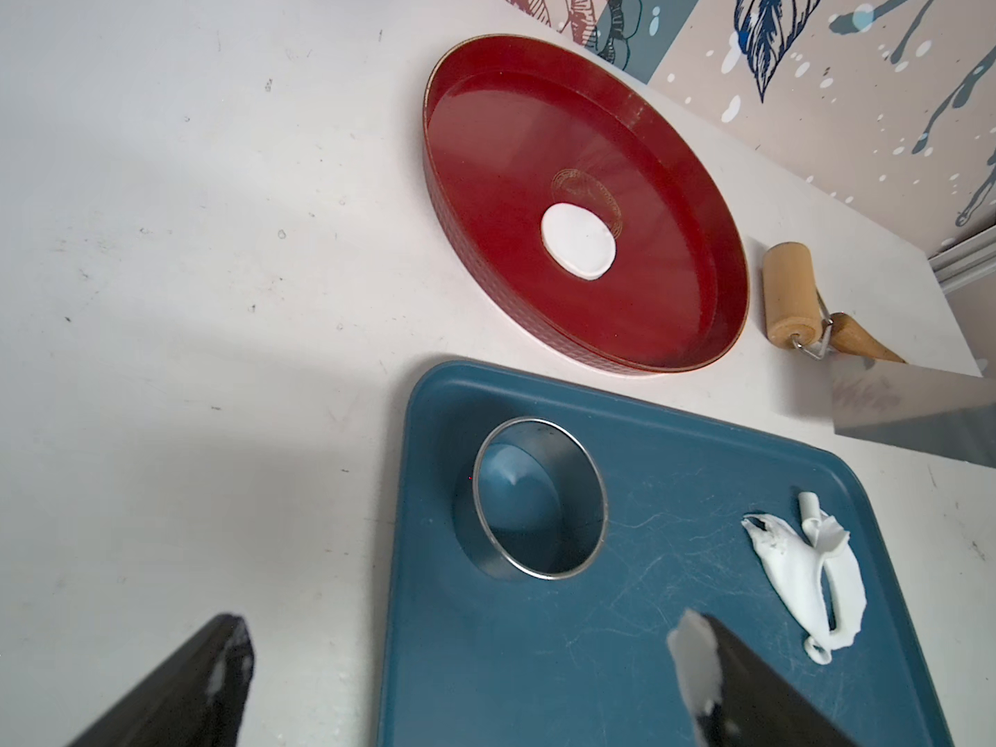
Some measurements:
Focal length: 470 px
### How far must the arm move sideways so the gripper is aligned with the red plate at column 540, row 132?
6 centimeters to the right

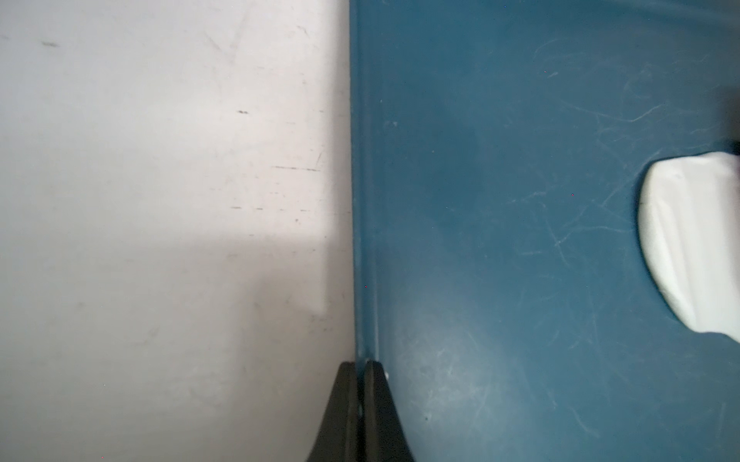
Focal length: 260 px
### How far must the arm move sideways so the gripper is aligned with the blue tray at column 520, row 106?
7 centimeters to the right

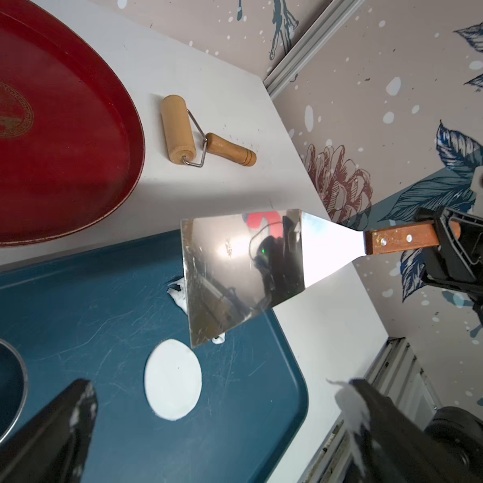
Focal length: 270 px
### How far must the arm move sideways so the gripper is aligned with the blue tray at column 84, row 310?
13 centimeters to the left

